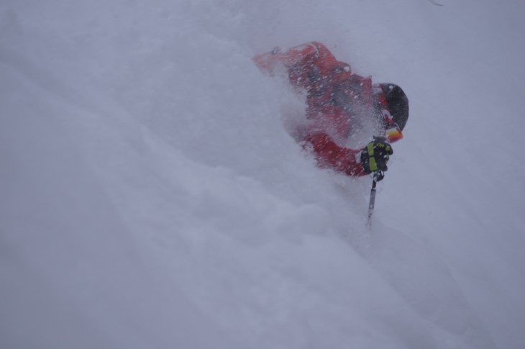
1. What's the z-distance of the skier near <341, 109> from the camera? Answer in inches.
83.3 in, roughly.
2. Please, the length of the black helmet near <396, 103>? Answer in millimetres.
Roughly 291 mm at its longest.
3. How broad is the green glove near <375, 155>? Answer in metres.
I'd say 0.154 m.
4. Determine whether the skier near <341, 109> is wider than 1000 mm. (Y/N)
N
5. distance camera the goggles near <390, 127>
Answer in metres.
About 2.151 m.
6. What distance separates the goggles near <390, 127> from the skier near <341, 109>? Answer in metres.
The distance is about 0.308 m.
